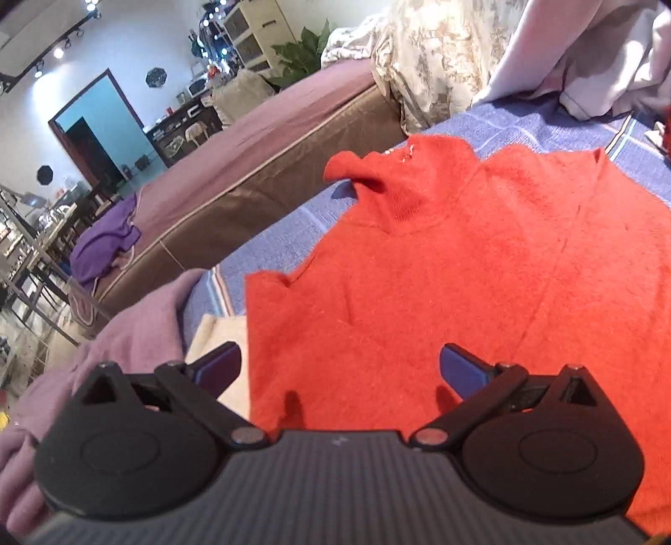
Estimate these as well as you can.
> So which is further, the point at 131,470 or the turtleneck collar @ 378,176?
the turtleneck collar @ 378,176
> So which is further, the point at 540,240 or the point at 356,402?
the point at 540,240
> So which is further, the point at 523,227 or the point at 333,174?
the point at 333,174
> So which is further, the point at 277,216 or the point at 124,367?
the point at 277,216
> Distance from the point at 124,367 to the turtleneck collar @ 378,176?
about 0.407 m
